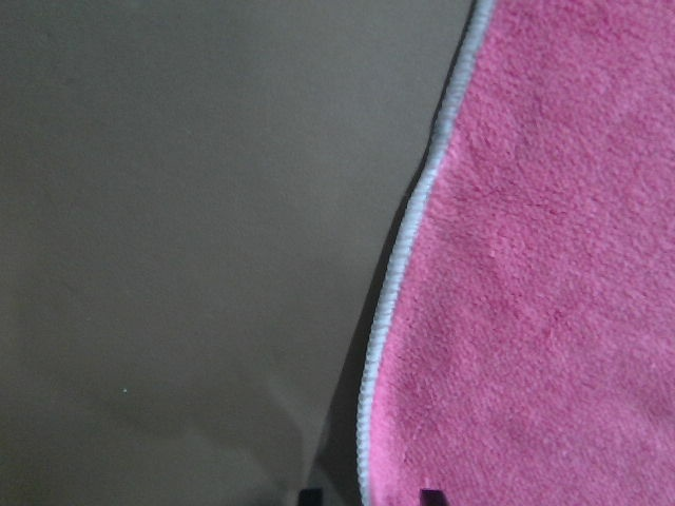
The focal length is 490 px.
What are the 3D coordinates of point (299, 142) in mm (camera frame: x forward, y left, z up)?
(163, 13, 37)

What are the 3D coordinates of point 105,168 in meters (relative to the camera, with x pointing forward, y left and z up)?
(0.160, 0.076, 0.029)

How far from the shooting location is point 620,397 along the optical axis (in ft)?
0.567

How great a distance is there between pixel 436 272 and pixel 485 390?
44 millimetres

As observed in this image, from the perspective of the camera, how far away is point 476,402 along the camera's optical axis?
0.554 ft

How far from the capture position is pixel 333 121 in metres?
0.163

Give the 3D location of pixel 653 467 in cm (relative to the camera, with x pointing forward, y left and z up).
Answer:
(17.6, -11.4, -7.6)

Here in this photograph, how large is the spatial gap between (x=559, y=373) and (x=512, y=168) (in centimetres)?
7.3

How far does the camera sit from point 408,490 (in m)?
0.170

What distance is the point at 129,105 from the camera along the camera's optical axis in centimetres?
15.9

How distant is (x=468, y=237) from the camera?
16.6cm

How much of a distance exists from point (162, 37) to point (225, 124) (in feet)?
0.111

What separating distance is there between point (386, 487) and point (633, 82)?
16.1 centimetres

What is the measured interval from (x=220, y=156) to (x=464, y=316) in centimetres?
9.8

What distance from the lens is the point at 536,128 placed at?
0.538ft

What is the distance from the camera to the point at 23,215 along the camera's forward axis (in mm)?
160

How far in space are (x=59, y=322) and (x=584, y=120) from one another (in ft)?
0.616

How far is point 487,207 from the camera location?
6.51 inches
